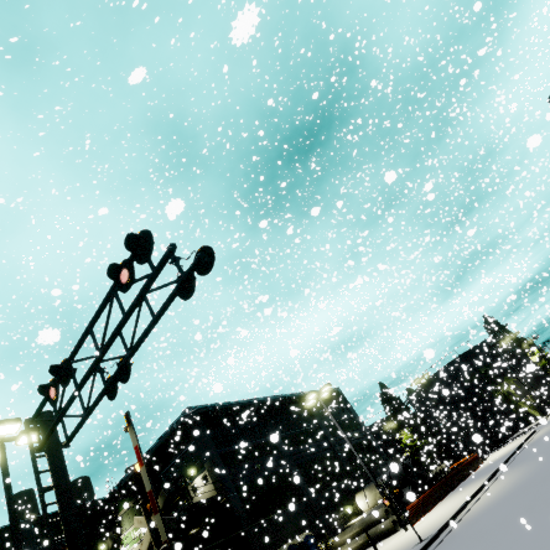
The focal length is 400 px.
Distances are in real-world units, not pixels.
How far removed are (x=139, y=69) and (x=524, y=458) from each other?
32.2 m

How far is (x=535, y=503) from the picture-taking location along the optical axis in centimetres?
1327

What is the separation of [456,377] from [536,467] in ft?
137

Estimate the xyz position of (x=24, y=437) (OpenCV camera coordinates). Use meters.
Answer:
(-9.00, 5.86, 13.02)

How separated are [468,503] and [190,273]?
21124mm

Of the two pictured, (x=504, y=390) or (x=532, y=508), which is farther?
(x=504, y=390)

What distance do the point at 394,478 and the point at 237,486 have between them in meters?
13.9

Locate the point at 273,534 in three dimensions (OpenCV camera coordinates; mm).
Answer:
(-230, 19208, 27622)

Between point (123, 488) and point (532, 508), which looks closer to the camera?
point (532, 508)

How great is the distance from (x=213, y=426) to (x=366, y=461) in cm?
1991

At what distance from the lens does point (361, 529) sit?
28958mm

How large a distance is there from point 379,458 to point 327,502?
42.5 ft

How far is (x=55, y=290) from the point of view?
20.2 ft

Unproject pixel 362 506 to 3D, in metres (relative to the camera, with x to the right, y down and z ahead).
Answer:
(7.69, 20.92, 34.58)

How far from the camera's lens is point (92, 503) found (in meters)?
35.7

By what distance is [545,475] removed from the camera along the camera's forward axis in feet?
55.6

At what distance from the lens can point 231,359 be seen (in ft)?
19.0

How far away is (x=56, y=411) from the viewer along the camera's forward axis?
10016 mm

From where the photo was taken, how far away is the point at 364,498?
113ft

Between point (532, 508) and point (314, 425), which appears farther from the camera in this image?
point (314, 425)

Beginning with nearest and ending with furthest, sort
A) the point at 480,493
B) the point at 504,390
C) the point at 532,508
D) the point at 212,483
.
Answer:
the point at 532,508, the point at 480,493, the point at 212,483, the point at 504,390

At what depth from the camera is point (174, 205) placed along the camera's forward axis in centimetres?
196

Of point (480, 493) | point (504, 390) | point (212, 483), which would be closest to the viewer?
point (480, 493)
